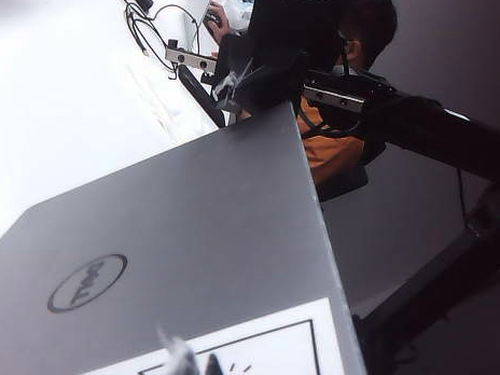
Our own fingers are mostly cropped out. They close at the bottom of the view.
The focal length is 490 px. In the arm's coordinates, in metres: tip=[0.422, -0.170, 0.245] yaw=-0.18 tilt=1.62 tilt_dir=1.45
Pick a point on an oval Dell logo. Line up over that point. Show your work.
Oval Dell logo: pixel (87, 283)
Where the gripper would land: below the picture
Offset right in the picture ~ 0.009 m
Offset up in the picture ~ 0.118 m
Picture right, in the arm's axes = (cos(yaw), sin(yaw)) = (cos(-0.18), sin(-0.18)) = (0.984, -0.179)
Picture up, in the arm's axes = (-sin(yaw), cos(yaw)) = (0.179, 0.984)
Move = offset right * picture right + offset up * picture up = 0.009 * (0.984, -0.179) + 0.118 * (0.179, 0.984) = (0.030, 0.115) m
Goal = tip + move = (0.422, -0.170) + (0.030, 0.115) = (0.452, -0.055) m
Distance to move = sqrt(0.030**2 + 0.115**2) = 0.119 m
Lined up already (within 0.02 m)? 0.119 >= 0.02, so no
